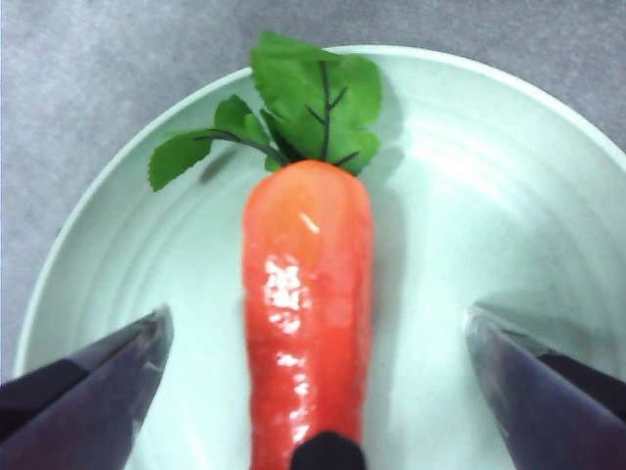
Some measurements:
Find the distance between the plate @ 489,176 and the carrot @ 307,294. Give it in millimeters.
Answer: 74 mm
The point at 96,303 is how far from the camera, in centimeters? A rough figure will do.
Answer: 17 cm
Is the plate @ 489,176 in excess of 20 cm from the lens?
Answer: No
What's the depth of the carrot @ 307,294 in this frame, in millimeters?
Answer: 115 mm
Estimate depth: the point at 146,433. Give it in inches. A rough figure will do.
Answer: 6 in
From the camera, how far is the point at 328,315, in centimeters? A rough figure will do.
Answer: 12 cm
